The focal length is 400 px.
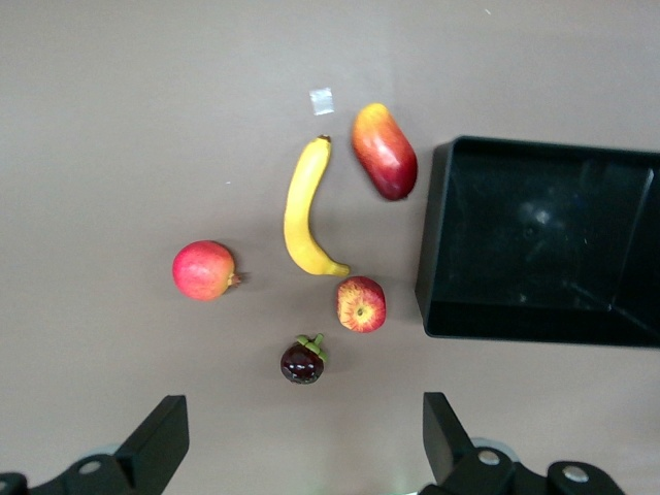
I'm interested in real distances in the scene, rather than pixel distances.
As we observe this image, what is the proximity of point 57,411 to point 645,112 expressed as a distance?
958mm

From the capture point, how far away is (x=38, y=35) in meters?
0.483

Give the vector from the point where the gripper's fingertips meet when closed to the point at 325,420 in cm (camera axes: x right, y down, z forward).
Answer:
(-0.2, 20.7, 47.4)

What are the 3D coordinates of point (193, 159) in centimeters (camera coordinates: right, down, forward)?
(-18.4, -12.2, 52.6)

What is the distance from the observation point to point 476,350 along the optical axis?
611 mm

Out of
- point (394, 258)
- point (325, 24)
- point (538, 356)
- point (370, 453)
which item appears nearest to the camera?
point (325, 24)

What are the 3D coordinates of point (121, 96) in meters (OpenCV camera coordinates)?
(-0.269, -0.198, 0.503)

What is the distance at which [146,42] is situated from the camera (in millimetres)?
487

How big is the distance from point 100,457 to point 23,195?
1.874ft

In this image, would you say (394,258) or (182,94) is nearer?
(182,94)

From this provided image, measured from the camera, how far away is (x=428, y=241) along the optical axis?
20.18 inches

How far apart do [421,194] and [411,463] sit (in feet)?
1.474

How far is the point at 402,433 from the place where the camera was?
64.9cm

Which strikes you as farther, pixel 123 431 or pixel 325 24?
pixel 123 431

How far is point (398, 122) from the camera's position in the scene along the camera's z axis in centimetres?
51.8

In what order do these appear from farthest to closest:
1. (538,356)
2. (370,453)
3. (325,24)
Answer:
(370,453), (538,356), (325,24)

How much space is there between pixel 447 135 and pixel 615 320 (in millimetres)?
346

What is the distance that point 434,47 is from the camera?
1.623 feet

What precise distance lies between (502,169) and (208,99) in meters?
0.396

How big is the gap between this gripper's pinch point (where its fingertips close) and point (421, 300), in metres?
0.391

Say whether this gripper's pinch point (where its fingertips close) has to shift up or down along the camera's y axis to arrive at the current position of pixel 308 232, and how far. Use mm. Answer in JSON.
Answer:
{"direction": "up", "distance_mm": 88}

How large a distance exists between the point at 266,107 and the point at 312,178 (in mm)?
111

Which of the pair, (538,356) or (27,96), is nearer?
(27,96)

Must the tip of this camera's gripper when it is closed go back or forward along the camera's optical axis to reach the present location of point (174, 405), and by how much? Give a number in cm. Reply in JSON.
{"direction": "back", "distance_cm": 2.6}

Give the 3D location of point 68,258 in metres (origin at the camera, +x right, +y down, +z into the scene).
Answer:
(-0.374, 0.009, 0.559)

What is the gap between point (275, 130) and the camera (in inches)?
20.40

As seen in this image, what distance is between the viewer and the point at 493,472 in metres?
0.099
